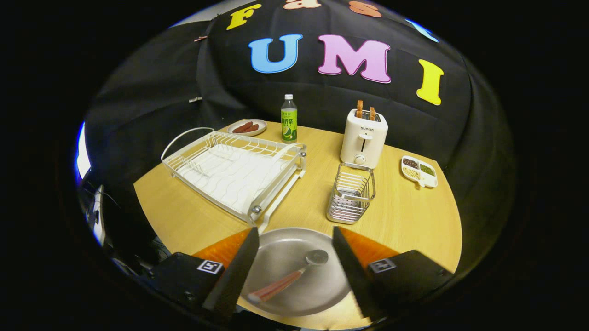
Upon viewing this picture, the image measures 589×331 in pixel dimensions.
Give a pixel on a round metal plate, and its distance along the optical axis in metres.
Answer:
[295, 243], 0.231 metres

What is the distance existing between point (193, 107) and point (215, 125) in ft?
0.792

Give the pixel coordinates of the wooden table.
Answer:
(404, 216)

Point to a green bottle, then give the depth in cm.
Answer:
(289, 119), 48.8 cm

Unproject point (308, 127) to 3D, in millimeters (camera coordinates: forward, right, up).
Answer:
(771, 57, 269)

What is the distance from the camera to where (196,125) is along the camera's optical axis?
848 mm

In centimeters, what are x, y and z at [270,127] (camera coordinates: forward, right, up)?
(70.4, -13.8, 25.2)

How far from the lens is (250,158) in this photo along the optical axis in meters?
0.461

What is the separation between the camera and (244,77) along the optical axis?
67.0 centimetres

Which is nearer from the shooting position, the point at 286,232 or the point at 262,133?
the point at 286,232

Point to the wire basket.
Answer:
(352, 193)

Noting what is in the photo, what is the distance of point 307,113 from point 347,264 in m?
0.760

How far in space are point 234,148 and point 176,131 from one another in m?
0.642

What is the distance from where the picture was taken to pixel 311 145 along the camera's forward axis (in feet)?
1.828

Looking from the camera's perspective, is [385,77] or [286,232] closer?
[286,232]

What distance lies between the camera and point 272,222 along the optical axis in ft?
0.938

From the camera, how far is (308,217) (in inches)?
11.69

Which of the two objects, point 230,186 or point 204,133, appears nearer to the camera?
point 230,186

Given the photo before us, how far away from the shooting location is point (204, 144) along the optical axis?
0.551m

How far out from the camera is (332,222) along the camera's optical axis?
0.285 m

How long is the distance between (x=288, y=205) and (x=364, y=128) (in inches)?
11.43

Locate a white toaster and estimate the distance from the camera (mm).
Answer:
(363,138), 357 mm

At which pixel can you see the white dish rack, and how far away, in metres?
(232,170), 0.408 metres
